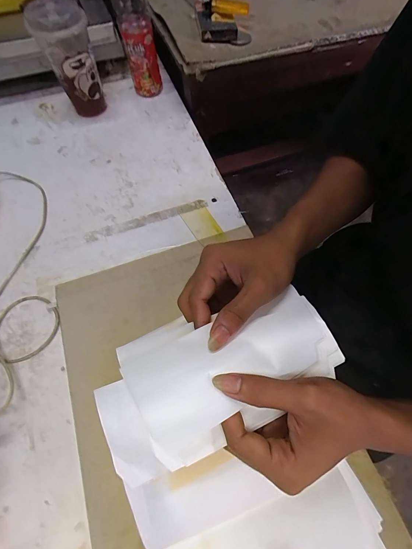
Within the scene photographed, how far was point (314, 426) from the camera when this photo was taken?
0.622 ft

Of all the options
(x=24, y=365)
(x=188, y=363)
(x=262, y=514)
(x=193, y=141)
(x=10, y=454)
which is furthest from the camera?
(x=193, y=141)

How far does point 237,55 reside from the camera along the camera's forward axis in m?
0.511

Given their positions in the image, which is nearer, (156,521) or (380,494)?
(156,521)

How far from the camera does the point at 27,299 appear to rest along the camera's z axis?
0.400m

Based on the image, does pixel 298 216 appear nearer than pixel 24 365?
Yes

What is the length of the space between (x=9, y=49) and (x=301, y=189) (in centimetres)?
120.5

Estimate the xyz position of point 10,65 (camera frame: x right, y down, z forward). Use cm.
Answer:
(-36.9, -39.5, 59.1)

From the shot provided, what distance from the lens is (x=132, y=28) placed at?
0.528 metres

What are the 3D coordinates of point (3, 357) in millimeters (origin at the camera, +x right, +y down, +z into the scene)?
(-245, 101, 364)

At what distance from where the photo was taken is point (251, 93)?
592 mm

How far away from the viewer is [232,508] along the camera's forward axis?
26.1 centimetres

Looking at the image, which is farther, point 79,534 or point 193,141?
point 193,141

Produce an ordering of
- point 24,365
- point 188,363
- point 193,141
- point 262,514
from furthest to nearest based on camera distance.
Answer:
point 193,141, point 24,365, point 262,514, point 188,363

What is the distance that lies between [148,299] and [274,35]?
0.530 metres

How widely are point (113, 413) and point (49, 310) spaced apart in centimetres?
23.1

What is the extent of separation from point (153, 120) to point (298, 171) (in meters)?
1.104

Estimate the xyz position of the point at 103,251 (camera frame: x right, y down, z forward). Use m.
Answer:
(-0.147, -0.032, 0.431)

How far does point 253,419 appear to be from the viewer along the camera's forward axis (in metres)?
0.223

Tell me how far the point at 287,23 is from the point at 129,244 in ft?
1.734

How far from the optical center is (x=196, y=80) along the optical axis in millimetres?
511

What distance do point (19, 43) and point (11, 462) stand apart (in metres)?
0.683

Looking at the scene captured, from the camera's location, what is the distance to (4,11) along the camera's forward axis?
1.919ft
